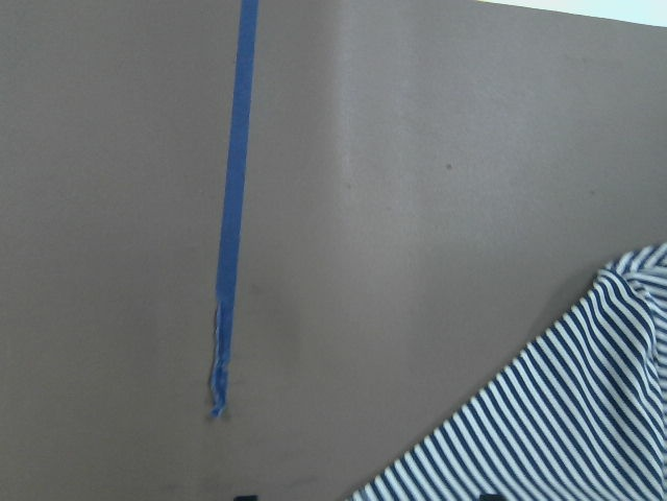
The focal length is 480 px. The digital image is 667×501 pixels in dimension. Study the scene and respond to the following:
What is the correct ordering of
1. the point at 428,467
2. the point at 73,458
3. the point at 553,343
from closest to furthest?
the point at 73,458 → the point at 428,467 → the point at 553,343

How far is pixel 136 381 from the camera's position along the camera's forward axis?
0.233 metres

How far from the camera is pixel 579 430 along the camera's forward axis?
25.5 centimetres

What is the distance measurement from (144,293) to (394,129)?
16.5 cm

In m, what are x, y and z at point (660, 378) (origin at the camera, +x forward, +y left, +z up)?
(0.265, -0.179, -0.069)

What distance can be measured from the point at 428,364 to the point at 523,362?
0.052 meters

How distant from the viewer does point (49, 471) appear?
218 mm

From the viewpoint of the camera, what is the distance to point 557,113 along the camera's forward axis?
30.1 centimetres

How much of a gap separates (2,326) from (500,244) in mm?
260

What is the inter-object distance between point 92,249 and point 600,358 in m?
0.275

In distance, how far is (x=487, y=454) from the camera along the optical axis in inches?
9.72

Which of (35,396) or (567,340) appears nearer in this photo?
(35,396)

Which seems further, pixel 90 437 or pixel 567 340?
pixel 567 340

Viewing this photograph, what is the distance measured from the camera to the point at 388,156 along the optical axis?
279 millimetres

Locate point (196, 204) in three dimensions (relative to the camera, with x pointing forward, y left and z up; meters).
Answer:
(0.257, 0.073, 0.026)

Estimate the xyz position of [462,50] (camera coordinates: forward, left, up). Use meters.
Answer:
(0.302, -0.080, 0.126)

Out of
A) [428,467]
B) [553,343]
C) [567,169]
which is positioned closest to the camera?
[428,467]

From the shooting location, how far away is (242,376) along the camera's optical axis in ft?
0.788

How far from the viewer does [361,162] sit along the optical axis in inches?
10.84

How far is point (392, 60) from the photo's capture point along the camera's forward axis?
293 millimetres

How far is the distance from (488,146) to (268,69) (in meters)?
0.137

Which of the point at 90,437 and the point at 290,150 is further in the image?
the point at 290,150

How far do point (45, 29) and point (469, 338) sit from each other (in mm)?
289
